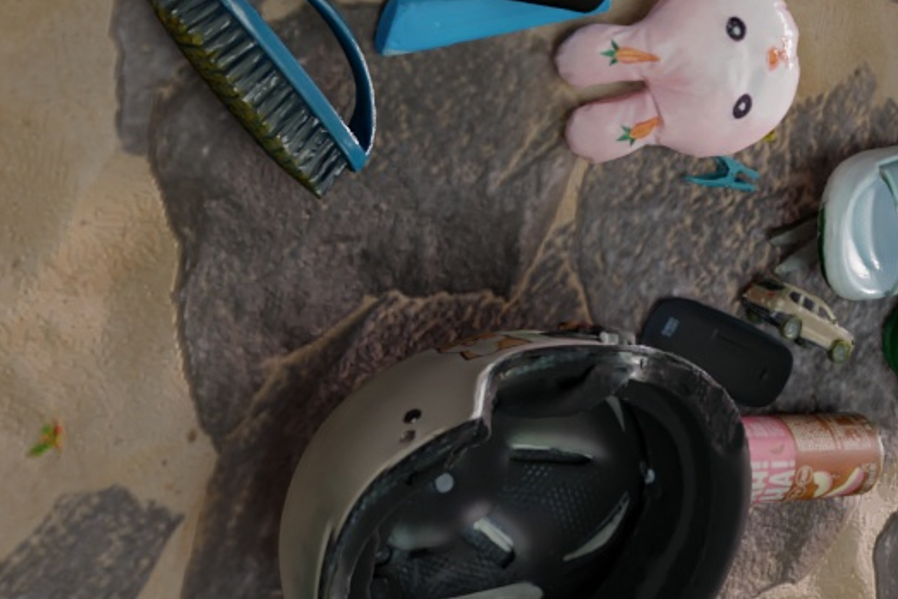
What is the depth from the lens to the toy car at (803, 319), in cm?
105.3
